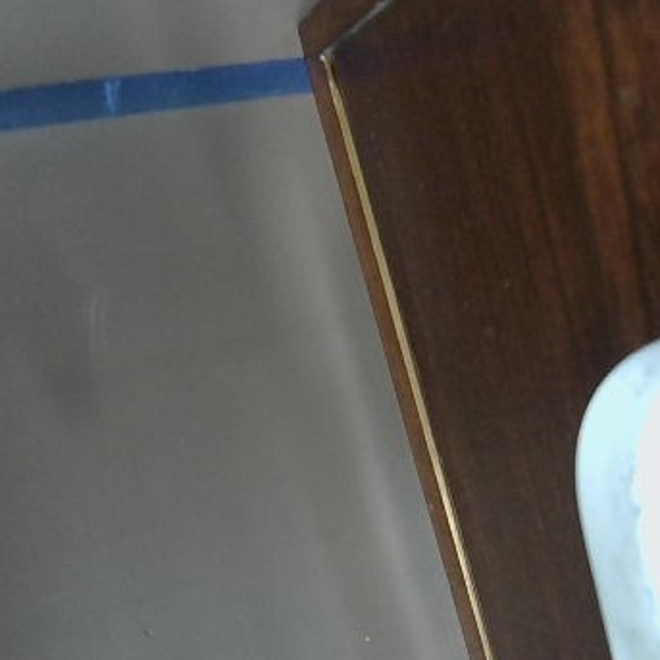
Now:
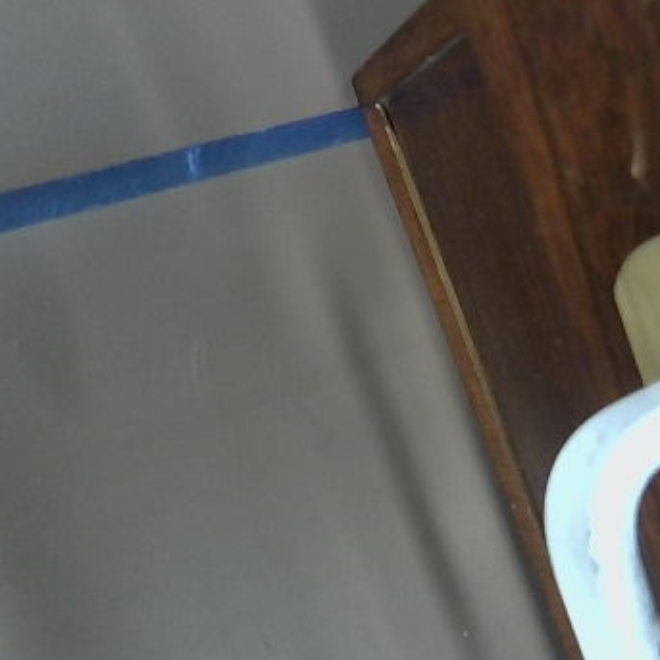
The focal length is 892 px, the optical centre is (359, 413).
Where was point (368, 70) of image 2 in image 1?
[315, 16]
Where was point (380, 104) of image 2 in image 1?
[324, 56]
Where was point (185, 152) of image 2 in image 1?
[104, 83]
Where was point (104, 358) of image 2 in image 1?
out of view
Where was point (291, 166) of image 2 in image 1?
[222, 113]
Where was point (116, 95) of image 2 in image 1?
[29, 9]
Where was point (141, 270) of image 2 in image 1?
[40, 207]
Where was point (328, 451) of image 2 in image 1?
[234, 428]
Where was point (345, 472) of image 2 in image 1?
[251, 453]
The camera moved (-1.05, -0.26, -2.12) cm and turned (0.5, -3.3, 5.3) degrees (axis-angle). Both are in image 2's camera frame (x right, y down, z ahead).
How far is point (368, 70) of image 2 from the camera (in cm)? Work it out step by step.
In image 1: (315, 16)
Lens distortion: small
With the camera's turn undone = (315, 16) rotated by (-0.5, 3.3, -5.3) degrees = (331, 30)
Shift in y = 30 - 70 = -40 px
Pixels from centre = 30 - 413 = -383 px
Depth = (focal length * move down - pixels from centre * move ahead) / shift = (892 * (-0.26) - (-383) * (-2.12)) / (-40) = (-231.92 - 811.96) / (-40) = -1043.88 / (-40) = 26.1 cm
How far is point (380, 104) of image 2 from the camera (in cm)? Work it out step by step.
In image 1: (324, 56)
Lens distortion: small
With the camera's turn undone = (324, 56) rotated by (-0.5, 3.3, -5.3) degrees = (343, 68)
Shift in x = 343 - 380 = -37 px
Pixels from centre = 343 - 359 = -16 px
Depth = (focal length * move right - pixels from centre * move ahead) / shift = (892 * (-1.05) - (-16) * (-2.12)) / (-37) = (-936.6 - 33.92) / (-37) = -970.52 / (-37) = 26.2 cm
